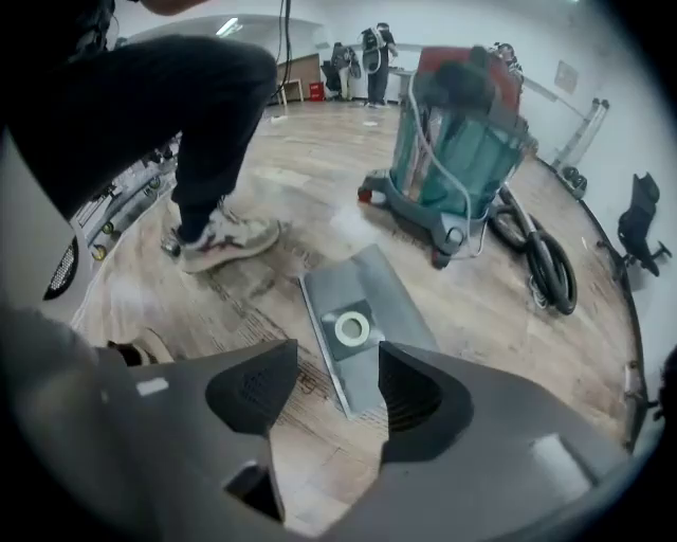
- est. distance the point at 280,162 to the point at 422,281 (mm): 855
- the point at 408,228 distance from lens (mm): 443
- the point at 408,228 distance from the point at 433,166 (mm): 197
- the point at 433,166 camera depth (mm): 270
- closer to camera (the point at 280,162 vs the point at 376,371): point at 376,371
- range to the point at 346,267 (mm): 359
- Euclidean the point at 278,183–the point at 346,267 (mm): 499
- nearer item, the point at 422,281 vs the point at 278,183: point at 422,281
